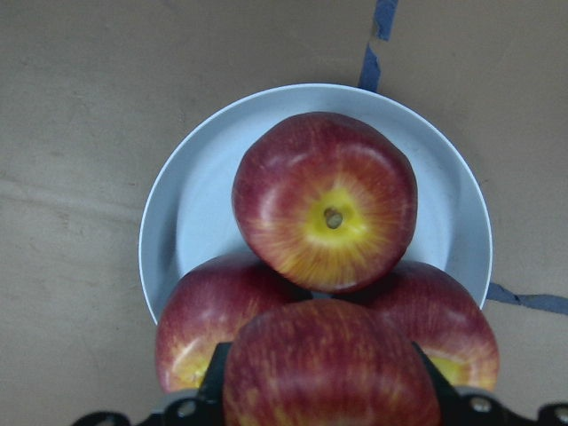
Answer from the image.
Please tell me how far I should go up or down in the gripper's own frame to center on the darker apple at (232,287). Up 24 mm.
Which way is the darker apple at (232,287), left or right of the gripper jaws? Left.
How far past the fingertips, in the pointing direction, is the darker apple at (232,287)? Approximately 24 mm.
